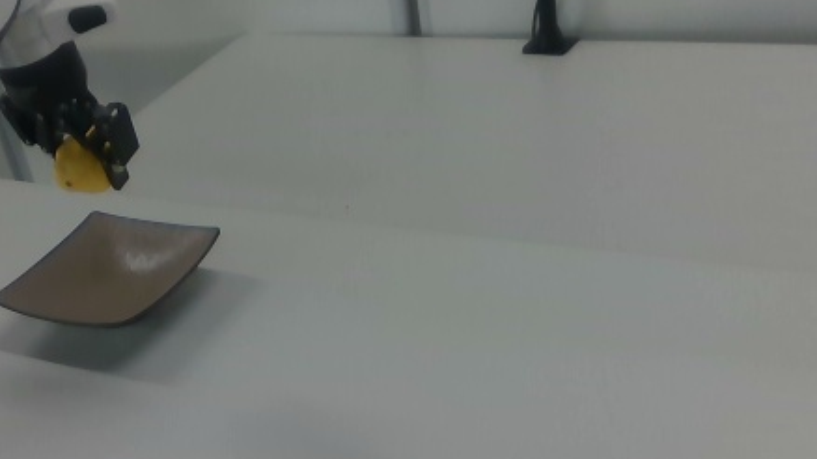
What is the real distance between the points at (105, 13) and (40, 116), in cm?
13.4
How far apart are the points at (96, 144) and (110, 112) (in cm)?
4.9
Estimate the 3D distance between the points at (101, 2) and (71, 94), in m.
0.094
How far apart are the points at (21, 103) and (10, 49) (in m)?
0.070
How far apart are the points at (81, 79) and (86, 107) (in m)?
0.027
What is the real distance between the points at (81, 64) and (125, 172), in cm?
12.3
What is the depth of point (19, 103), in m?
1.033
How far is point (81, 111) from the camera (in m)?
1.046
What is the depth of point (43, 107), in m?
1.028
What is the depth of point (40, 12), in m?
0.963
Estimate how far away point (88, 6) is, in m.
0.979
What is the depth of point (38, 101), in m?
1.023
